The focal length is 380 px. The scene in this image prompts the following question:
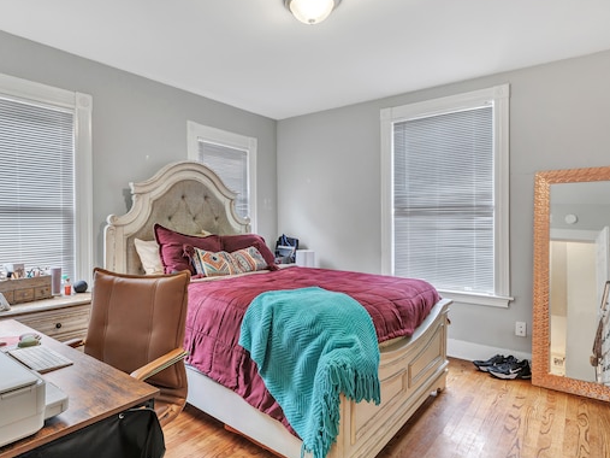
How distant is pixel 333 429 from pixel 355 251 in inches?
108

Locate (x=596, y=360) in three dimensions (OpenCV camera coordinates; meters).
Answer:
(2.11, 0.96, 2.86)

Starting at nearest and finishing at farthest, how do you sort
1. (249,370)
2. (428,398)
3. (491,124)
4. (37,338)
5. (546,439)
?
(37,338), (249,370), (546,439), (428,398), (491,124)

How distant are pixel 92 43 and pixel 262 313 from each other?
2.35 metres

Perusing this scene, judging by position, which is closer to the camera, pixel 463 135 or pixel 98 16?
pixel 98 16

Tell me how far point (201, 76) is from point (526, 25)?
2.46m

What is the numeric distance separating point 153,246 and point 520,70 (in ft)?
11.1

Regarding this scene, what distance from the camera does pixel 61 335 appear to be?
89.4 inches

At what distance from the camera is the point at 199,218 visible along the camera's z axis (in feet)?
11.7

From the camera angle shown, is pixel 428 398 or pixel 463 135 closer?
pixel 428 398

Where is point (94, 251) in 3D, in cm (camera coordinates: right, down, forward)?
(-168, 18, 290)

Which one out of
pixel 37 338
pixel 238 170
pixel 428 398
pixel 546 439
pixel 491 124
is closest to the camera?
pixel 37 338

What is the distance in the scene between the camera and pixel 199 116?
3.79 metres

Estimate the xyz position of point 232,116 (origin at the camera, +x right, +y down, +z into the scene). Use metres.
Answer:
(-0.81, -1.25, 4.18)

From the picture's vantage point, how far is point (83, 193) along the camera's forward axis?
2842mm

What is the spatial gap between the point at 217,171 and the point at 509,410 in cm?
329

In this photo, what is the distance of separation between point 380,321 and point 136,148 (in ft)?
8.34

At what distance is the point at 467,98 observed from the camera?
3520mm

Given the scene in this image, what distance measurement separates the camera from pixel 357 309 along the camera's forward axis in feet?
6.12

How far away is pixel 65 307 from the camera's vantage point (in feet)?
7.50

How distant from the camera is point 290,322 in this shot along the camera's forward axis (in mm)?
1744

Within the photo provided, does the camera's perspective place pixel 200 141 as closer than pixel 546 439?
No

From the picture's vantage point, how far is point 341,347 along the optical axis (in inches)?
62.6
